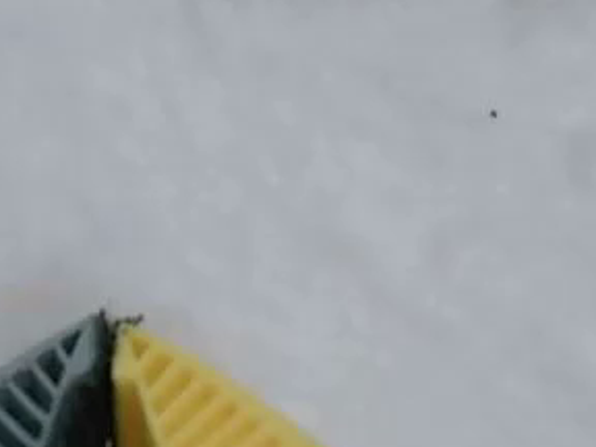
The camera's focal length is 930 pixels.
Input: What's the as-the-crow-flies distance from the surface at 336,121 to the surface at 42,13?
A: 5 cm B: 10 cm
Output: A
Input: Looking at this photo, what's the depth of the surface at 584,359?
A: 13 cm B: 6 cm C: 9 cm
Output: A
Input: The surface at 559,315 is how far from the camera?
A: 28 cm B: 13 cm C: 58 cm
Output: B
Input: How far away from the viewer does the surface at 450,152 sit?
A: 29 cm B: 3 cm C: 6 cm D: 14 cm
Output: D
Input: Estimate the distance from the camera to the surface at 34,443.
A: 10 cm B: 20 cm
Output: A
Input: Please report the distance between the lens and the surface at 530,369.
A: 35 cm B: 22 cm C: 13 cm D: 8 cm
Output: C
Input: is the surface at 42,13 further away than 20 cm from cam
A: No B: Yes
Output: A
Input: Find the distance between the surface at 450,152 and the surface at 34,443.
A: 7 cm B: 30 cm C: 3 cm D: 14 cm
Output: A
